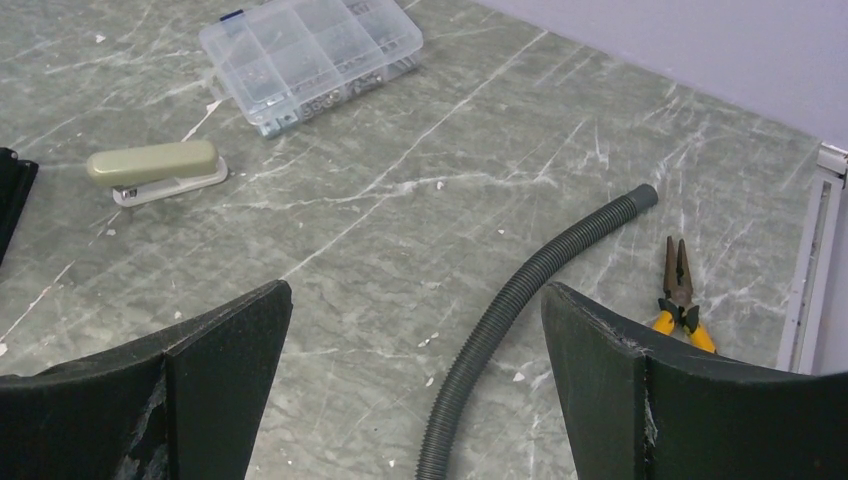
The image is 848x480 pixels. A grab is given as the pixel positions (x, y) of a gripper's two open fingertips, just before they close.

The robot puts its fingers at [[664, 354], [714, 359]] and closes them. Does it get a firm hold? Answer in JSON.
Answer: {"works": false, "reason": "misses"}

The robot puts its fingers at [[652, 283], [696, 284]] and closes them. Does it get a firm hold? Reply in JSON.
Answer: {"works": true}

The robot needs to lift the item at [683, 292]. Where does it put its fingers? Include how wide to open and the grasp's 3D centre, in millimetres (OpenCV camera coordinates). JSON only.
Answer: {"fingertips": [[651, 285], [697, 286]], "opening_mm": 44, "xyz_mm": [224, 44, 398]}

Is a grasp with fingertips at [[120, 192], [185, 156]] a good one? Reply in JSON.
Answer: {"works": false, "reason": "too_narrow"}

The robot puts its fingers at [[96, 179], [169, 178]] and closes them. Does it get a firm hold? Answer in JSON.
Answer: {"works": false, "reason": "finger_hits_object"}

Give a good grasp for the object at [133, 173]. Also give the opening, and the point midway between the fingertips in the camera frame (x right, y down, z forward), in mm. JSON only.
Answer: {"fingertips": [[160, 209], [178, 136]], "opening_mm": 81, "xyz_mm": [-249, -63, 410]}

